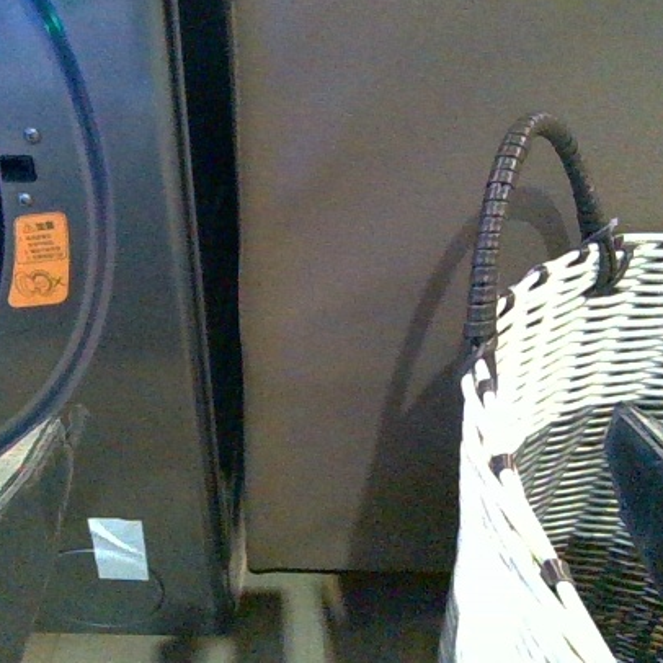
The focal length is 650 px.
distance from fingertips to the basket at pixel <629, 371>? Use cm. 37.9 cm
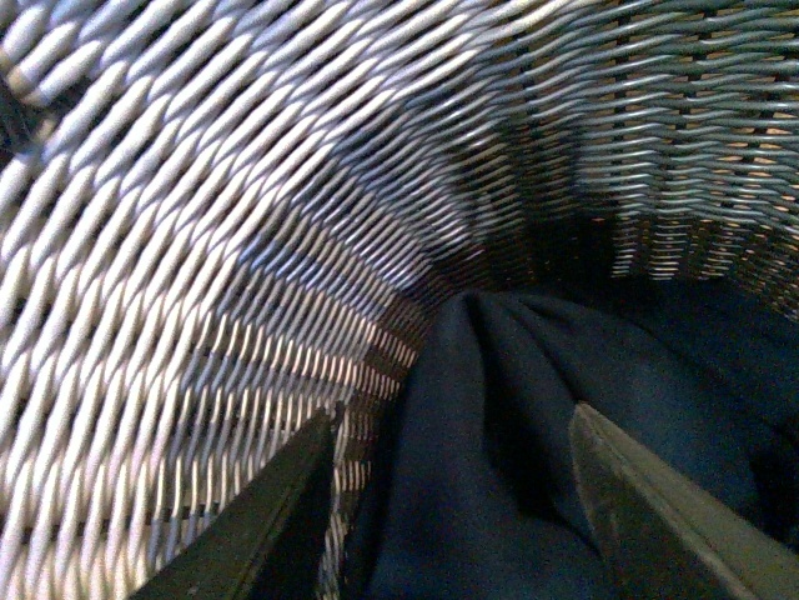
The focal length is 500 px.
distance from fingertips to the basket at pixel <189, 250>? Use cm. 14.1 cm
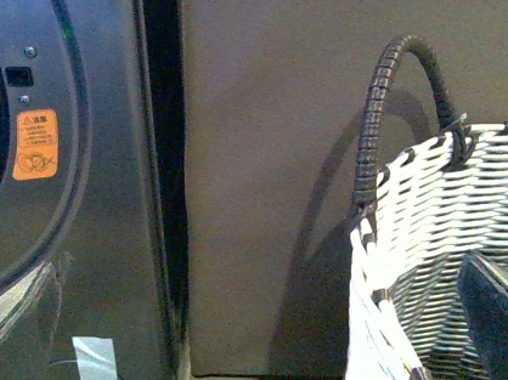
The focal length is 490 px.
distance from fingertips to the woven grey-and-white basket at pixel <427, 225>? Use cm. 32.8 cm
